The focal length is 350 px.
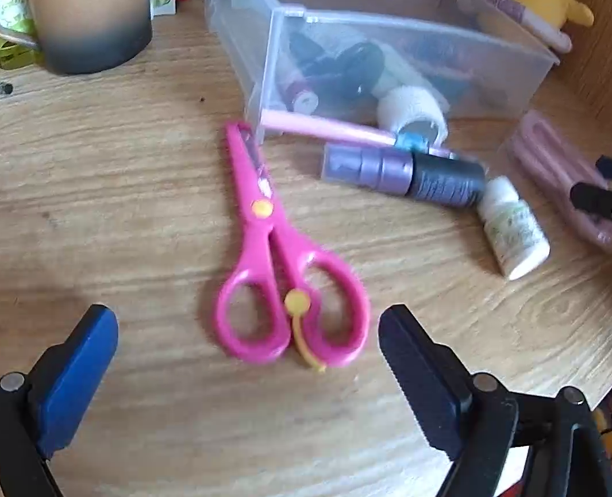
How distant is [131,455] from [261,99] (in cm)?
16.1

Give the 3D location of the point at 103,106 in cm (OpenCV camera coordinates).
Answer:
(-12.0, -8.5, 17.5)

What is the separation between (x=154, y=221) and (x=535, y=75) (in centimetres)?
29.6

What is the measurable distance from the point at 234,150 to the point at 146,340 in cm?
10.0

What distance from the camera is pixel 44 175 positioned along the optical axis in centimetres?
14.2

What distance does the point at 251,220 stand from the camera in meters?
0.150

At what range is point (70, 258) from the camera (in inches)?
5.00

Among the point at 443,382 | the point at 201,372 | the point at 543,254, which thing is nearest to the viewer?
the point at 443,382

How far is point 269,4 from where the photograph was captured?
0.118m

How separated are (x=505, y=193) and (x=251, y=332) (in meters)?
0.146

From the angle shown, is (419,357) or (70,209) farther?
(70,209)

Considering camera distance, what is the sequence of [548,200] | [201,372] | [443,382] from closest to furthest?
[443,382] → [201,372] → [548,200]

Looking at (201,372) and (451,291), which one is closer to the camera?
(201,372)

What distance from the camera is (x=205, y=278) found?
139 mm

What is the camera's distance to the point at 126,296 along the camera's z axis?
12.6 cm

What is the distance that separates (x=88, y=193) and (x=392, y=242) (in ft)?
0.488

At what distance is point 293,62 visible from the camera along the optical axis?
0.145m

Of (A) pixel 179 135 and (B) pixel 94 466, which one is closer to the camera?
(B) pixel 94 466

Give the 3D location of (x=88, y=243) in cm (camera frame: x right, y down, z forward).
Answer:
(-9.4, 0.0, 13.2)

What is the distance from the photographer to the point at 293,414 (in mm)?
120

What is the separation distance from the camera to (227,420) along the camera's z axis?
0.113 meters

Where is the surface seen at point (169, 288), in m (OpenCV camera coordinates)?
(-0.054, 0.017, 0.133)

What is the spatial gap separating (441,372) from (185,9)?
33.5cm
